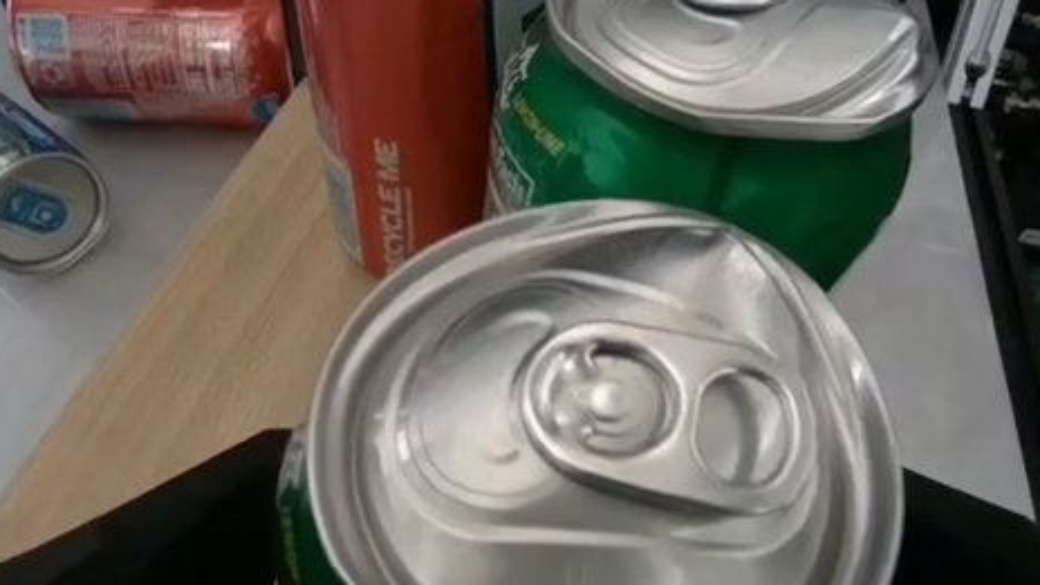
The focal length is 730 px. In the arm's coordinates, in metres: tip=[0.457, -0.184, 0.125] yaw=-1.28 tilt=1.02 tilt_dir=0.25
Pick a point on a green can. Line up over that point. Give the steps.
Green can: at (707, 93)
Where the gripper would land: (528, 458)
Gap right in the image ~ 0.020 m
Gap up in the image ~ 0.032 m
Image right, in the arm's axes = (cos(yaw), sin(yaw)) = (cos(-1.28), sin(-1.28)) = (0.287, -0.958)
Image up, in the arm's axes = (-sin(yaw), cos(yaw)) = (0.958, 0.287)
Move = gap right * image right + gap up * image up = 0.020 * (0.287, -0.958) + 0.032 * (0.958, 0.287) = (0.036, -0.010) m
New position = tip + move = (0.457, -0.184) + (0.036, -0.010) = (0.493, -0.194) m
Distance to move = sqrt(0.036**2 + (-0.010)**2) = 0.037 m
Lined up before moving (within 0.02 m)? 0.037 >= 0.02, so no
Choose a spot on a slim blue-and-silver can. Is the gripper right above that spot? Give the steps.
Slim blue-and-silver can: at (3, 178)
Where the gripper would land: (528, 458)
Gap right in the image ~ -0.166 m
Gap up in the image ~ 0.145 m
Image right, in the arm's axes = (cos(yaw), sin(yaw)) = (cos(-1.28), sin(-1.28)) = (0.287, -0.958)
Image up, in the arm's axes = (-sin(yaw), cos(yaw)) = (0.958, 0.287)
Move = gap right * image right + gap up * image up = -0.166 * (0.287, -0.958) + 0.145 * (0.958, 0.287) = (0.091, 0.201) m
New position = tip + move = (0.457, -0.184) + (0.091, 0.201) = (0.548, 0.017) m
Distance to move = sqrt(0.091**2 + 0.201**2) = 0.221 m
Lined up (within 0.02 m)? 0.221 >= 0.02, so no
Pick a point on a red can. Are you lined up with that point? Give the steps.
Red can: at (149, 43)
Where the gripper would land: (528, 458)
Gap right in the image ~ -0.135 m
Gap up in the image ~ 0.224 m
Image right, in the arm's axes = (cos(yaw), sin(yaw)) = (cos(-1.28), sin(-1.28)) = (0.287, -0.958)
Image up, in the arm's axes = (-sin(yaw), cos(yaw)) = (0.958, 0.287)
Move = gap right * image right + gap up * image up = -0.135 * (0.287, -0.958) + 0.224 * (0.958, 0.287) = (0.176, 0.194) m
New position = tip + move = (0.457, -0.184) + (0.176, 0.194) = (0.633, 0.010) m
Distance to move = sqrt(0.176**2 + 0.194**2) = 0.262 m
Lined up (within 0.02 m)? 0.262 >= 0.02, so no
